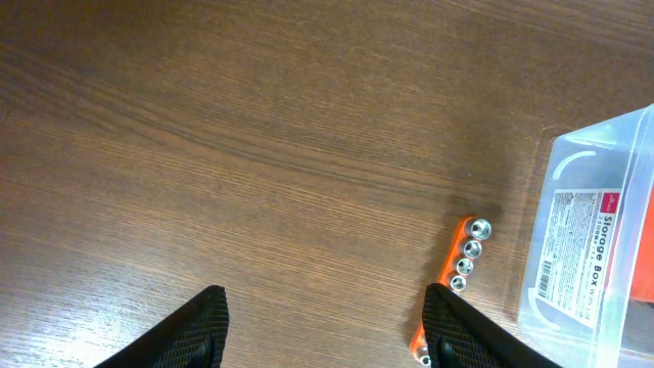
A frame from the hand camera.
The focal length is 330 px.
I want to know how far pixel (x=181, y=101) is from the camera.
Pixel (x=181, y=101) sits about 27.2 centimeters away.
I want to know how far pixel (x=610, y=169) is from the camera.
Pixel (x=610, y=169) sits about 21.4 centimeters away.
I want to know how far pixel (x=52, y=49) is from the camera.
Pixel (x=52, y=49) sits about 27.4 centimeters away.
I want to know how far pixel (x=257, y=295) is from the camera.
Pixel (x=257, y=295) sits about 26.9 centimeters away.
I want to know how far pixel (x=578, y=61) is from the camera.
Pixel (x=578, y=61) sits about 27.1 centimeters away.
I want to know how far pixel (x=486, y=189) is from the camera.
Pixel (x=486, y=189) sits about 26.9 centimeters away.
